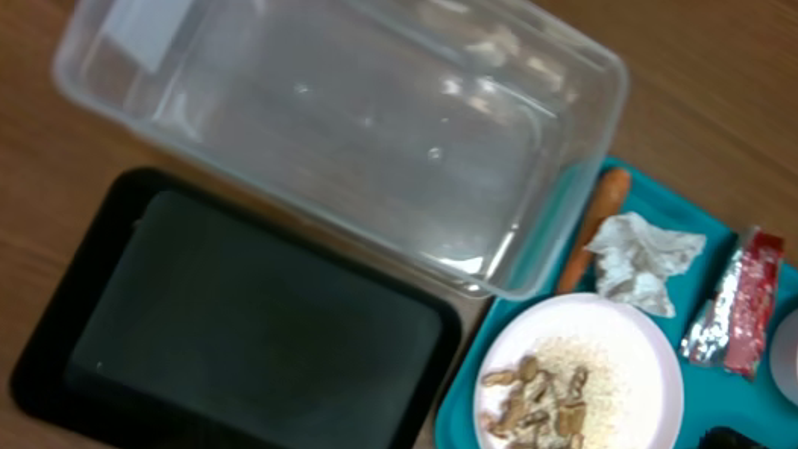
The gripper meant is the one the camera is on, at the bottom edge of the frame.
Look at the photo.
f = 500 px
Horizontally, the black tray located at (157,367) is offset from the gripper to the left.
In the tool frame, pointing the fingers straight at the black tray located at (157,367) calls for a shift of 9.1 inches left and 6.2 inches down.
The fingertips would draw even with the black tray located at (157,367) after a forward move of 9.0 inches.
